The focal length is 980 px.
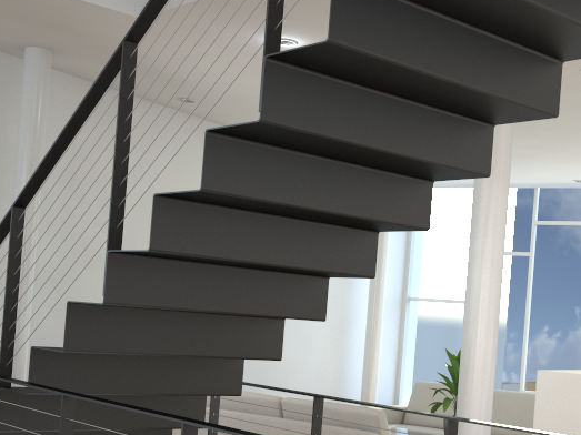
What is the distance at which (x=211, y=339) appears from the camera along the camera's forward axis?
11.9 feet

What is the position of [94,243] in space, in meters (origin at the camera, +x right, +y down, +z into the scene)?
(-1.27, 0.17, 6.48)

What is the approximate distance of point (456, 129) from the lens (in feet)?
9.93

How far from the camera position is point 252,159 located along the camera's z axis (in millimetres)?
2845

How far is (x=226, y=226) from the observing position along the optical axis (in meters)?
3.08

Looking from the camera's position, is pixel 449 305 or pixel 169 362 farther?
pixel 449 305

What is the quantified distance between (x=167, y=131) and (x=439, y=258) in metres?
3.74

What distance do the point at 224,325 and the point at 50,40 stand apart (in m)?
2.56

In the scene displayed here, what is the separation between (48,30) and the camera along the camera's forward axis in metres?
5.35

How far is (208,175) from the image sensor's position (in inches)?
108

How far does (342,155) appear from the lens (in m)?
2.97

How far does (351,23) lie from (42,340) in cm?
424

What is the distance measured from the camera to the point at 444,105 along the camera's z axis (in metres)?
2.94

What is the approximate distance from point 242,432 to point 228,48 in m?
3.31

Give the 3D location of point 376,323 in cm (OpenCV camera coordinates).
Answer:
(78, 97, 891)

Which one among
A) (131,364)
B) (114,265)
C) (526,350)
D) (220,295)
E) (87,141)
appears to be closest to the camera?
(114,265)

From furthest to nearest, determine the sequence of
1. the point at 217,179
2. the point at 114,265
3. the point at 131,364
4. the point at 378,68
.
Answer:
the point at 131,364, the point at 114,265, the point at 217,179, the point at 378,68

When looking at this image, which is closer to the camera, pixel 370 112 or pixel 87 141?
pixel 370 112

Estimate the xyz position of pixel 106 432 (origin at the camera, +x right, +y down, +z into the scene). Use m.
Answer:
(-0.78, 0.91, 4.15)

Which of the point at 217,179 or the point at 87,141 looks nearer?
the point at 217,179

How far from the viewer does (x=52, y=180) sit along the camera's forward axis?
620 cm

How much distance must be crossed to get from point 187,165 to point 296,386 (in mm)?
2287

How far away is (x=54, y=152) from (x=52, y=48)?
2.37m
